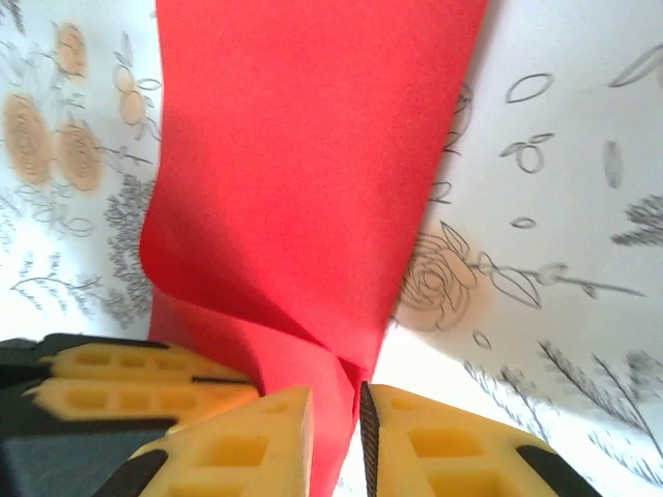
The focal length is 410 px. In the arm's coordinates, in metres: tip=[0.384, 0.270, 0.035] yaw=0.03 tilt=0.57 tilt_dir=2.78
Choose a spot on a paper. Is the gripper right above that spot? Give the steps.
Paper: pixel (311, 155)
Spot straight below the gripper: (379, 360)
Offset right in the image: about -0.020 m
Offset up in the image: about 0.055 m
Image right, in the arm's axes = (cos(yaw), sin(yaw)) = (cos(0.03), sin(0.03)) = (1.000, 0.030)
Image up, in the arm's axes = (-sin(yaw), cos(yaw)) = (-0.030, 1.000)
Move = offset right * image right + offset up * image up = -0.020 * (1.000, 0.030) + 0.055 * (-0.030, 1.000) = (-0.022, 0.054) m
Goal = tip + move = (0.384, 0.270) + (-0.022, 0.054) = (0.362, 0.324) m
Length of the move = sqrt((-0.022)^2 + 0.054^2) = 0.058 m
Lined up (within 0.02 m)? 0.058 >= 0.02, so no
